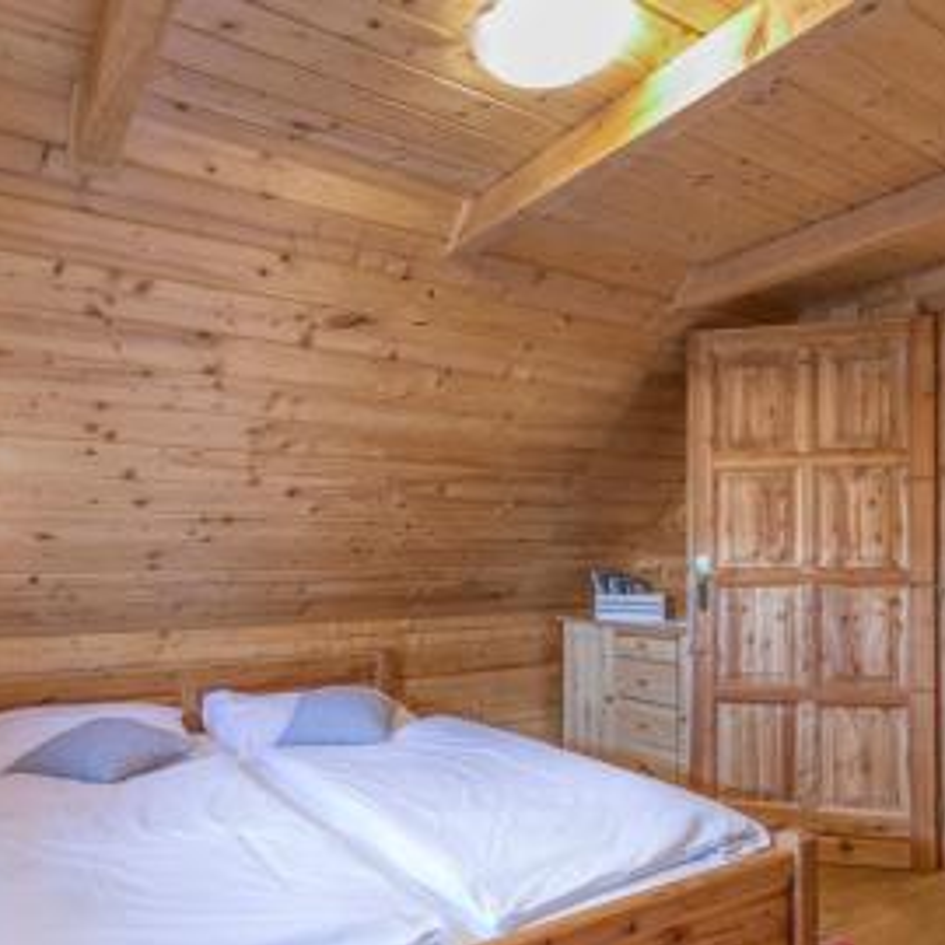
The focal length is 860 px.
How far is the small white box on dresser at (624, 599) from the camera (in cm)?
420.7
